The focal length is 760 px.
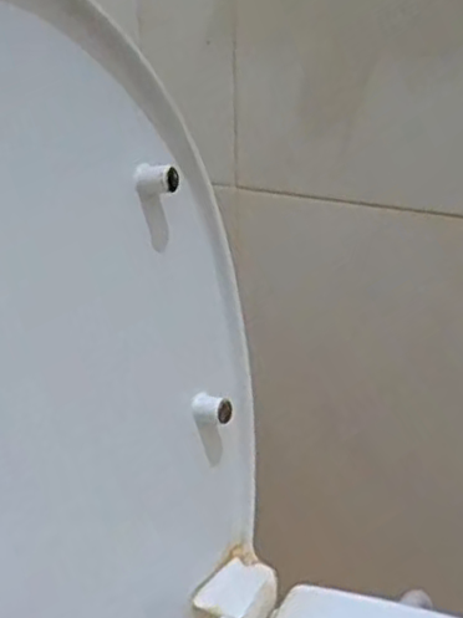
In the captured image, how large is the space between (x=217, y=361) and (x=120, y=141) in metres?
0.16

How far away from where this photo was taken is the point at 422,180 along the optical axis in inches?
27.17

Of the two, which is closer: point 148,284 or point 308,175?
point 148,284

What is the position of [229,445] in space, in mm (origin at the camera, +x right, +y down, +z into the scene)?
(-2, 87, 520)

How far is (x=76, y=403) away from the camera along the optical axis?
430 mm

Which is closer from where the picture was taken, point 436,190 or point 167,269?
point 167,269

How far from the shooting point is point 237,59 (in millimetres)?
730

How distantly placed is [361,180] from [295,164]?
7.0 cm

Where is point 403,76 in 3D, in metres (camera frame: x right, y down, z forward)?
(0.154, -0.206, 0.662)

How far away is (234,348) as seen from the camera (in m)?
0.51

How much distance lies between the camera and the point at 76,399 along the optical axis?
0.43 meters

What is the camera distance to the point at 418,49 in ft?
2.13

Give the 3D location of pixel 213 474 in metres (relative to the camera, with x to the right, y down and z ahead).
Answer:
(-0.012, 0.104, 0.515)

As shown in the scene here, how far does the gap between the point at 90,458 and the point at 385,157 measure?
0.41 metres

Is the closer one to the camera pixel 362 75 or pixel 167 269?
pixel 167 269

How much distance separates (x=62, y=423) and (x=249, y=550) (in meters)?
0.18

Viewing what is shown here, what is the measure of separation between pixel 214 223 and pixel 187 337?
73mm

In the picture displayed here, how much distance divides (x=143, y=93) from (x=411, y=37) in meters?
0.33

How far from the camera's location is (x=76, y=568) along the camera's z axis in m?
0.43

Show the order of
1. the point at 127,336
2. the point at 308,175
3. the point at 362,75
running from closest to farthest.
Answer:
the point at 127,336
the point at 362,75
the point at 308,175

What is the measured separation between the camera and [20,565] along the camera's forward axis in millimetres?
398

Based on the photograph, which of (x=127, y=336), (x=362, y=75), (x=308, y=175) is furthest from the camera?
(x=308, y=175)

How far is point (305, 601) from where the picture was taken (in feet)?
1.69
